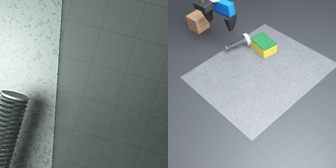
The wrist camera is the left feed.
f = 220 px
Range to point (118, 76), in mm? 170 millimetres.
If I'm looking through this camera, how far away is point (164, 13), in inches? 6.5 inches, roughly.
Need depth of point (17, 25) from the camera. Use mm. Its depth is about 172 millimetres.
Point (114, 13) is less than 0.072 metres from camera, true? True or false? false
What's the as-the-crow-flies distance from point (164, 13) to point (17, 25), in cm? I'd say 11.2 centimetres.
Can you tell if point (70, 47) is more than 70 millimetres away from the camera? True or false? true
